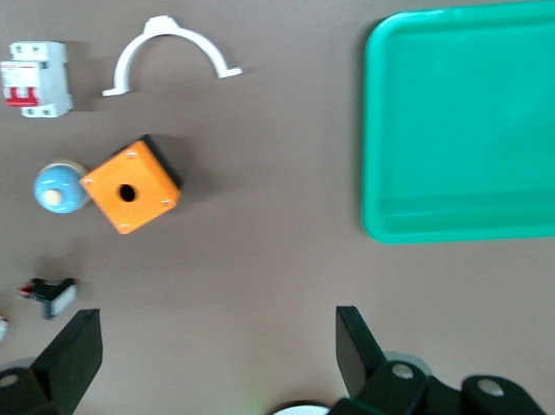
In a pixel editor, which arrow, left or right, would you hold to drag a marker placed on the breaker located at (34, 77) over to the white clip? Right.
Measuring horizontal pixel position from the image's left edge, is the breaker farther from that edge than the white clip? No.
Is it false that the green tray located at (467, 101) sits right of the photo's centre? No.
